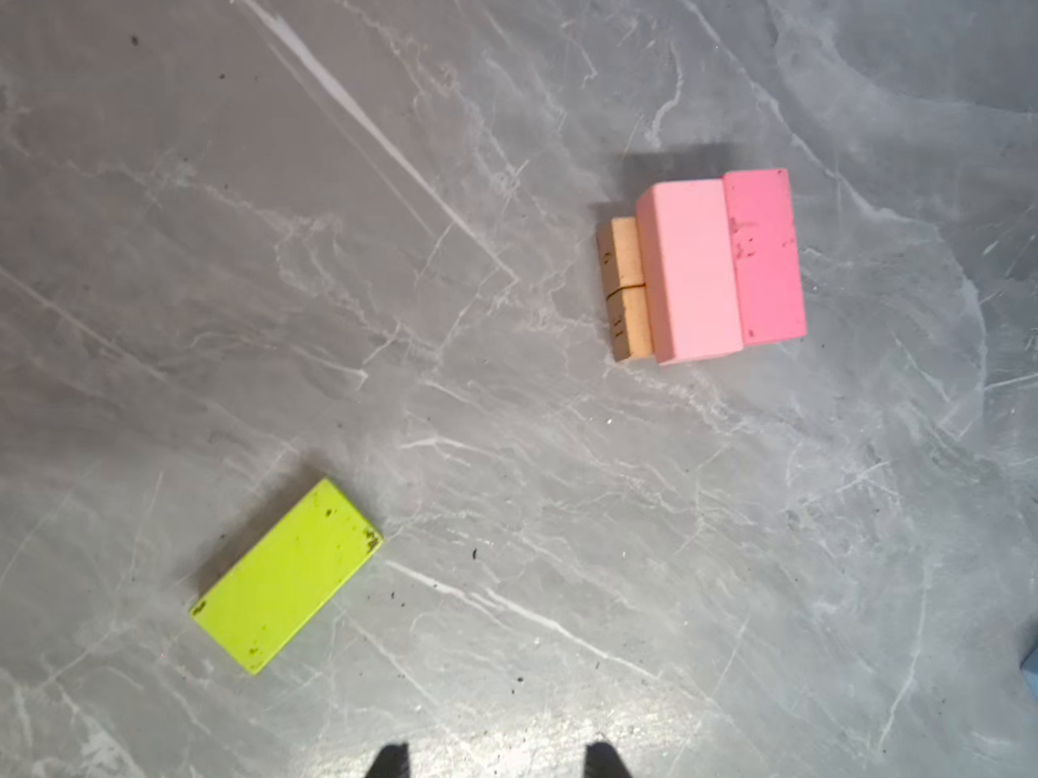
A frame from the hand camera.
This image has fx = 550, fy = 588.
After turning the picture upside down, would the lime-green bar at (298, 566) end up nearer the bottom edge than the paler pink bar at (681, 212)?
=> no
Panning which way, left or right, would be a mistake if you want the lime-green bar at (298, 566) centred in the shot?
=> right
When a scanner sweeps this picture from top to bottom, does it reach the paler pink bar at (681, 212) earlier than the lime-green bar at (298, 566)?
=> yes
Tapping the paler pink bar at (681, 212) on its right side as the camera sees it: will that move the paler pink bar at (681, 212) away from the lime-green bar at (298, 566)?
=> no
